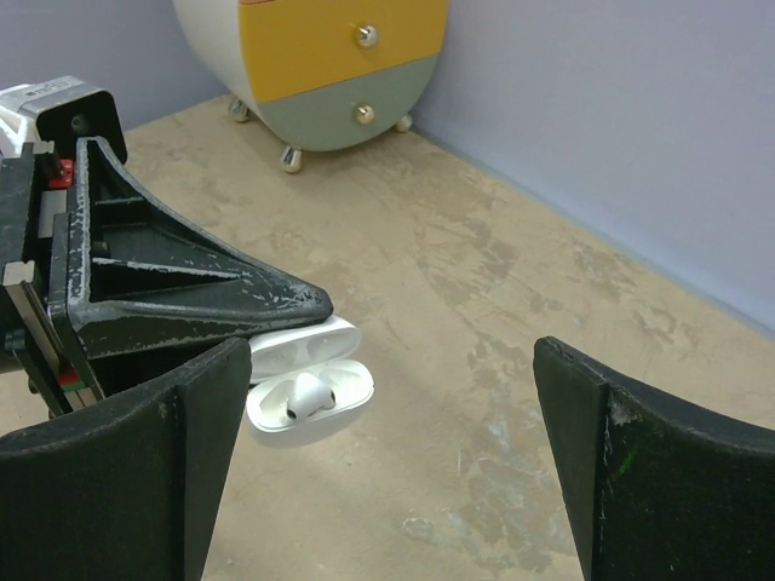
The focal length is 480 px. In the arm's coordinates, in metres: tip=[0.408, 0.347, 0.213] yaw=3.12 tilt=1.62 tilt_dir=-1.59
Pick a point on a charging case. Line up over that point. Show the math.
Charging case: pixel (310, 392)
Going straight down, the gripper lands at: (378, 531)
Offset right in the picture ≈ -0.028 m
Offset up in the picture ≈ -0.001 m
Picture right, in the arm's axes = (cos(yaw), sin(yaw)) = (cos(3.12), sin(3.12)) = (-1.000, 0.022)
Picture up, in the arm's axes = (-sin(yaw), cos(yaw)) = (-0.022, -1.000)
Move = offset right × picture right + offset up × picture up = -0.028 × (-1.000, 0.022) + (-0.001) × (-0.022, -1.000) = (0.028, 0.000) m
New position = tip + move = (0.408, 0.347) + (0.028, 0.000) = (0.436, 0.347) m
Length of the move = √(0.028² + 0.000²) = 0.028 m
Lined up to begin with (within 0.02 m)? 0.028 ≥ 0.02, so no
